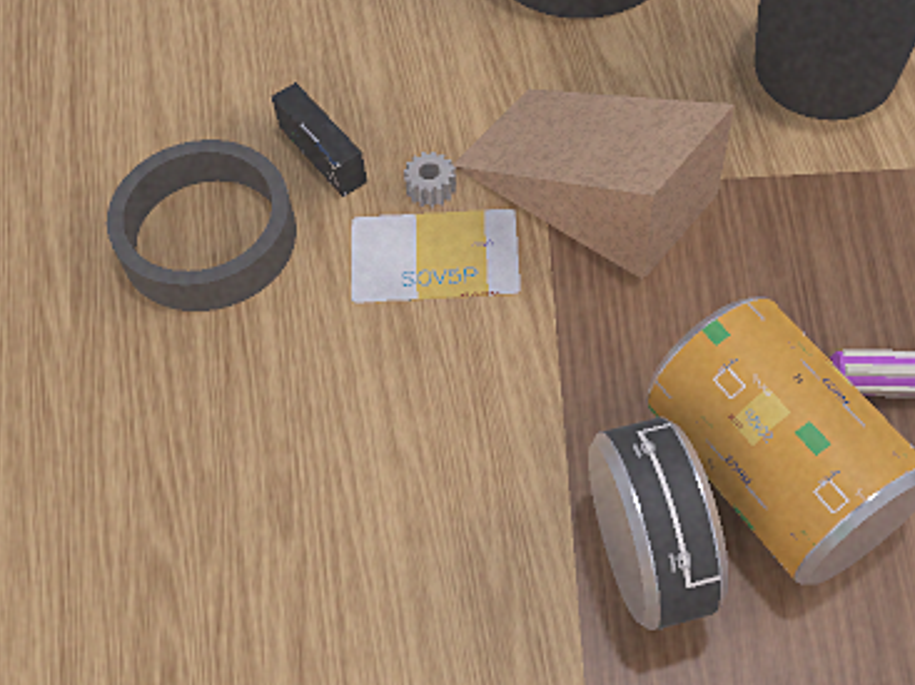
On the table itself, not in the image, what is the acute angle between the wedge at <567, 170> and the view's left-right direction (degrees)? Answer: Approx. 39°
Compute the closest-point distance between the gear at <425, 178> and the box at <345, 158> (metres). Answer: Approx. 0.021 metres
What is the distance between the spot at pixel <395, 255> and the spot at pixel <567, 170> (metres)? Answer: Approx. 0.099 metres
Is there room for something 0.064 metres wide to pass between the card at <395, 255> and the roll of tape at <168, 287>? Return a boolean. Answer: False
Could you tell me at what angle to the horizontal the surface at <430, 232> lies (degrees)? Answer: Approx. 0°
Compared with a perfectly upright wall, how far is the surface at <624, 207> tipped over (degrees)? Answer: Approx. 0°
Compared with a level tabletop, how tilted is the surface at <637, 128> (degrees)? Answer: Approx. 29°
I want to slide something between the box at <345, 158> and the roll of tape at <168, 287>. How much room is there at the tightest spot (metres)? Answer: Approx. 0.024 metres
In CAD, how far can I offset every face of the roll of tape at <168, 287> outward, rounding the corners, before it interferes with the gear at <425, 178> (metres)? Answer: Approx. 0.061 metres
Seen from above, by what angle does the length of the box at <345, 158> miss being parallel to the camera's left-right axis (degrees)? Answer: Approx. 53°
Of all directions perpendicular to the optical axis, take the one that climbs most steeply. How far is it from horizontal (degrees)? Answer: Approx. 32°
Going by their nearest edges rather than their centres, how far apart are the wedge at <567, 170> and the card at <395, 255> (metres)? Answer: Approx. 0.004 metres
